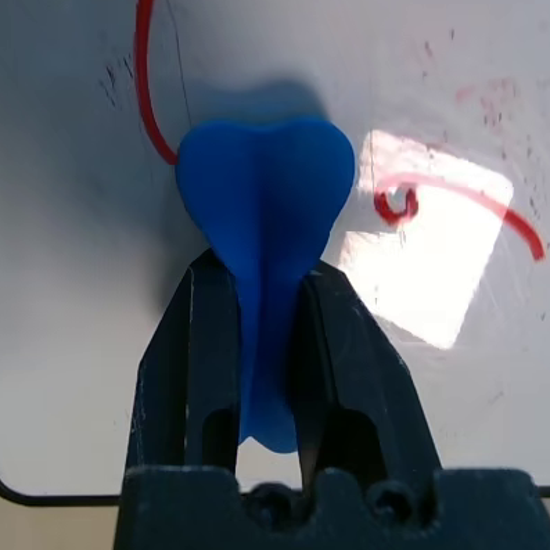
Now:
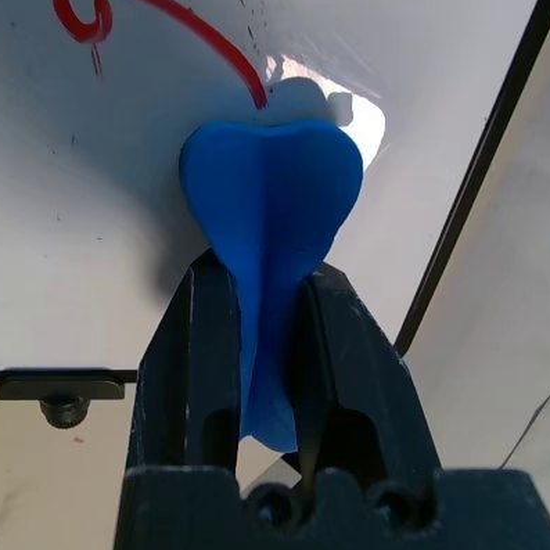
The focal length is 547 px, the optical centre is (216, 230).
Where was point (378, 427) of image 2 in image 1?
on the gripper
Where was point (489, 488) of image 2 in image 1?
on the gripper
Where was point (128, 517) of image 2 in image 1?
on the gripper
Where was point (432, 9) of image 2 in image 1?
out of view
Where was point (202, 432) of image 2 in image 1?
on the gripper
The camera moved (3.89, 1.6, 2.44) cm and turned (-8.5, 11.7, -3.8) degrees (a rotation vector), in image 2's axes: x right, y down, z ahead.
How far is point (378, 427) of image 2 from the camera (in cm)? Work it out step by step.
Match in image 1: it moves with the camera, so can't triangulate
Depth ≈ 7.6 cm
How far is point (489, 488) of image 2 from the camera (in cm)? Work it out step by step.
Match in image 1: it moves with the camera, so can't triangulate
Depth ≈ 6.4 cm
